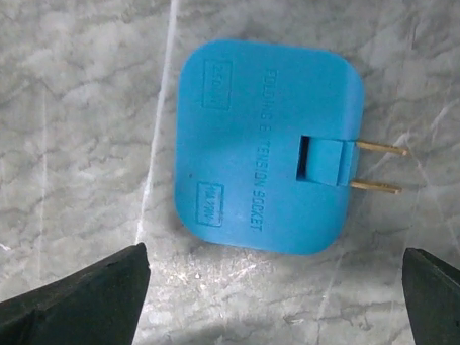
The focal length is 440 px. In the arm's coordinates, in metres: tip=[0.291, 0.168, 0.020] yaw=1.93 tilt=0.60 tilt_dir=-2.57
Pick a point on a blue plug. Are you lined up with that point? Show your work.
Blue plug: at (268, 143)
Spot straight below the gripper: (283, 242)
Offset right in the image ≈ 0.000 m
Offset up in the image ≈ 0.040 m
Image right, in the arm's axes = (cos(yaw), sin(yaw)) = (cos(1.93), sin(1.93)) = (-0.352, 0.936)
Image up, in the arm's axes = (-sin(yaw), cos(yaw)) = (-0.936, -0.352)
Move = offset right × image right + offset up × image up = 0.000 × (-0.352, 0.936) + 0.040 × (-0.936, -0.352) = (-0.037, -0.014) m
Goal = tip + move = (0.291, 0.168) + (-0.037, -0.014) = (0.254, 0.154) m
Length of the move = √((-0.037)² + (-0.014)²) = 0.040 m
Lined up (within 0.02 m)? 0.040 ≥ 0.02, so no
